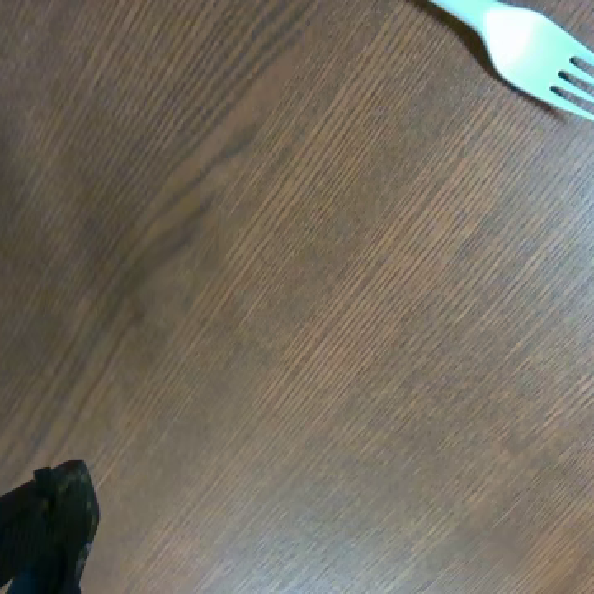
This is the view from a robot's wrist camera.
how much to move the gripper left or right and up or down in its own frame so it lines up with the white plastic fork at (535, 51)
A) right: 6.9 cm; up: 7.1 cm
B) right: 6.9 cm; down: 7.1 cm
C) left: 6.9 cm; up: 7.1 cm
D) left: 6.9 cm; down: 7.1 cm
A)
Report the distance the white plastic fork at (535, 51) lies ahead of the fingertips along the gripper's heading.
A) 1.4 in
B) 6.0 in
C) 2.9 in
B)
